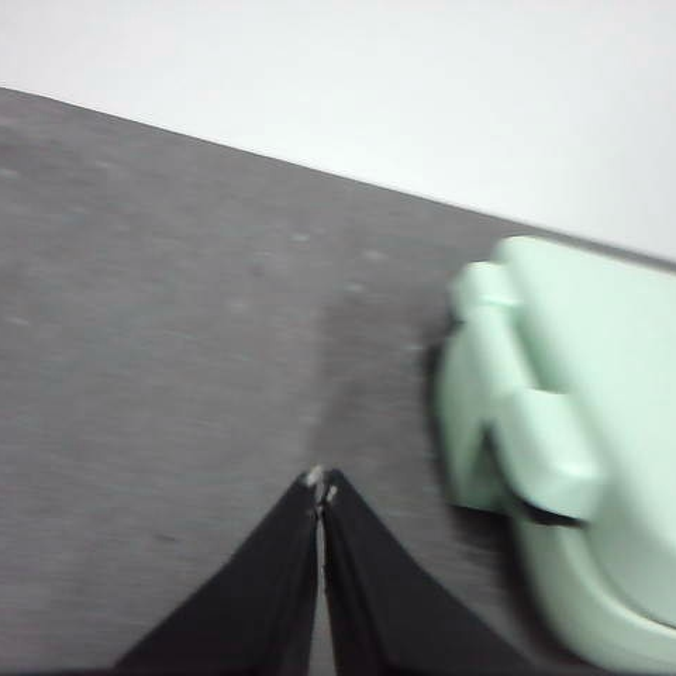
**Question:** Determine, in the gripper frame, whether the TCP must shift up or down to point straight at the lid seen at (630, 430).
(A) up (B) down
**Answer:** (B)

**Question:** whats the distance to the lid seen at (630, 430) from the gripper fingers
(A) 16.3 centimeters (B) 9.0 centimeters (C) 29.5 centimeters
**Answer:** (A)

